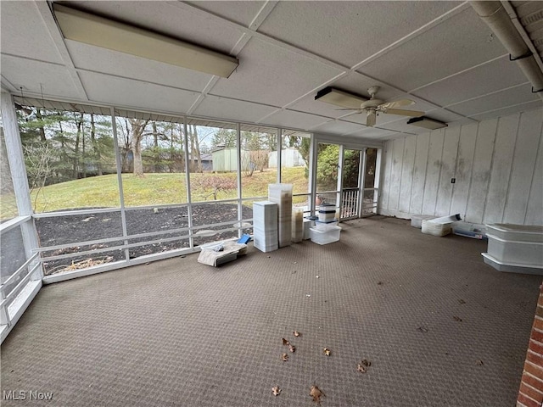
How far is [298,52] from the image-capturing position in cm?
167

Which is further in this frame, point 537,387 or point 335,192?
point 335,192

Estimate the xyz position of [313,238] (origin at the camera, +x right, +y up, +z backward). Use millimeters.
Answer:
(880, -738, -4234)

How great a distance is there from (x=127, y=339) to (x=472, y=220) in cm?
643

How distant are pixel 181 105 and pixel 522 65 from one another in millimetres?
3628

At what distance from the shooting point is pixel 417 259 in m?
3.28

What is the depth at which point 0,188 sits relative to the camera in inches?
84.6

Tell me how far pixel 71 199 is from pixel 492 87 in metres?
5.71

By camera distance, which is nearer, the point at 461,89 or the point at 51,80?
the point at 51,80

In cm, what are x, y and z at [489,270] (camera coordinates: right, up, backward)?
(311, -95, -289)

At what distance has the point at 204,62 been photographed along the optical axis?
166 centimetres

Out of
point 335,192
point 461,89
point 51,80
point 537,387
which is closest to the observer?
point 537,387

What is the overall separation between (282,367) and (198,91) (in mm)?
2862

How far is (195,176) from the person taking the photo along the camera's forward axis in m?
3.73

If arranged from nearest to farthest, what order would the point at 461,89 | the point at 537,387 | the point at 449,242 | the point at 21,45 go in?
the point at 537,387 < the point at 21,45 < the point at 461,89 < the point at 449,242

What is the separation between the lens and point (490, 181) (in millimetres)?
4203

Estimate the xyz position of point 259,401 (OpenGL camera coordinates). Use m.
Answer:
(-0.08, -1.26, -1.29)

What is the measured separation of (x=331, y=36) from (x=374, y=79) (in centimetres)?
92

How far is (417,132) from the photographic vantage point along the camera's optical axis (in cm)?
514

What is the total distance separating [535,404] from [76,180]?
4.83 m

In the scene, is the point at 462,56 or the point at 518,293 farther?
the point at 518,293

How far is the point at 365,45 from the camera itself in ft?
5.21

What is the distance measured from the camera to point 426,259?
10.8ft
